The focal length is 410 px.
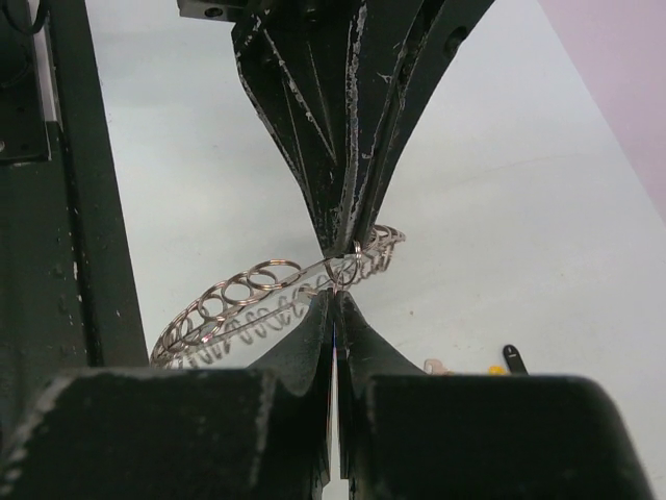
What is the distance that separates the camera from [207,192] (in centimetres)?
40.0

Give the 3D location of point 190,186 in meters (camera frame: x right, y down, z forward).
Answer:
(-0.144, -0.064, 0.397)

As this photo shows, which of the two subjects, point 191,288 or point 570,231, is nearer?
point 191,288

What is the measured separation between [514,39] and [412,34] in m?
0.648

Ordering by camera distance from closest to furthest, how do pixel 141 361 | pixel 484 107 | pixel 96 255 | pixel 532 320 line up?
1. pixel 141 361
2. pixel 96 255
3. pixel 532 320
4. pixel 484 107

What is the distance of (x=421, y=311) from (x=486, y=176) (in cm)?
21.0

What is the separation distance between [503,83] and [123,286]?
56.4 centimetres

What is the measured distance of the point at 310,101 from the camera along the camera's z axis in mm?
135

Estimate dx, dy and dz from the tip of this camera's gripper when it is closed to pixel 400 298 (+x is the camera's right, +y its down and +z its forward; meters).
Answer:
(0.066, 0.030, 0.270)

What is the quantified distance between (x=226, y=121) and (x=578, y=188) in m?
0.472

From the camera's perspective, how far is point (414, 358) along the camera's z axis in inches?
15.77

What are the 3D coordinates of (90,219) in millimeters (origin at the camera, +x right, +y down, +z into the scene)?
(-226, -30, 368)

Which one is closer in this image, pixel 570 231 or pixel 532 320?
pixel 532 320

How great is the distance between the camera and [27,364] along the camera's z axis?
305 mm

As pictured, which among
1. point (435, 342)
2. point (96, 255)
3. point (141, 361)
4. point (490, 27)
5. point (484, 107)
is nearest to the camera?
point (141, 361)

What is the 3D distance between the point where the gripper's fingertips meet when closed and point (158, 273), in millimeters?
263

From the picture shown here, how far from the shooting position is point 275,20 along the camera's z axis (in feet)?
0.415

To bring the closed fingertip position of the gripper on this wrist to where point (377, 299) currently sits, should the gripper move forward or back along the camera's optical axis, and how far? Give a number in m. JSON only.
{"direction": "forward", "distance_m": 0.262}

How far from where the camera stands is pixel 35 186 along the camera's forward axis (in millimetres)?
352

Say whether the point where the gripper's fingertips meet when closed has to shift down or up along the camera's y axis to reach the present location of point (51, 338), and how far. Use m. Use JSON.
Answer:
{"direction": "down", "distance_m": 0.050}

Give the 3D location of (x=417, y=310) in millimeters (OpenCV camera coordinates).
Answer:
(83, 60, 420)

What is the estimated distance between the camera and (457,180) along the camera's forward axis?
1.636ft

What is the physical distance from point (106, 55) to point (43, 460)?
50.1cm

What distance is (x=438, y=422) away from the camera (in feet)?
0.104

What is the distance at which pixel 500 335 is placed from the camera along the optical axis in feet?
1.437

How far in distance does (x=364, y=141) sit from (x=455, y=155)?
1.373 ft
